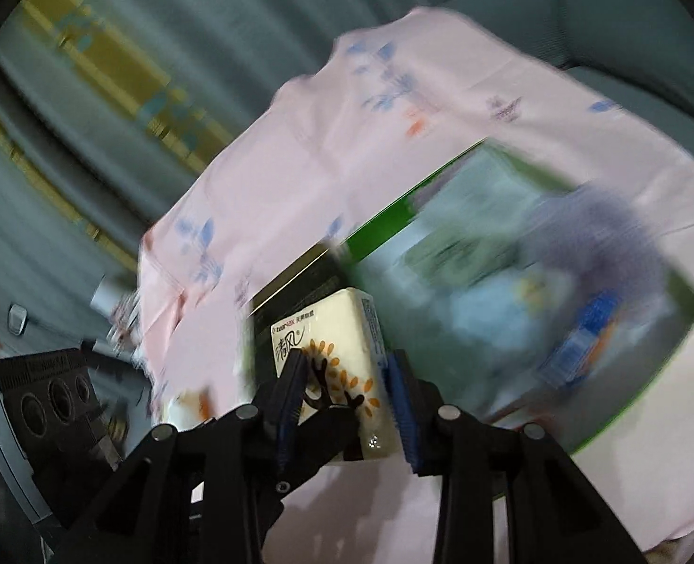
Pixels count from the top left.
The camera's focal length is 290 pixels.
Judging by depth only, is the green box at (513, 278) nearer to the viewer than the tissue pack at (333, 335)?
nope
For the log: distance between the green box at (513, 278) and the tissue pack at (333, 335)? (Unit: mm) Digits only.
113
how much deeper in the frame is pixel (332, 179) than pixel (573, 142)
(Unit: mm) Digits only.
277
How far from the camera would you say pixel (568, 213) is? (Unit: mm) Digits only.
139
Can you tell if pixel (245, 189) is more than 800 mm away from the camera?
nope
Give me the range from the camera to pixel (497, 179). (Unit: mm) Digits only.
261
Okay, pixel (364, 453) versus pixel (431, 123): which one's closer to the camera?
pixel (364, 453)
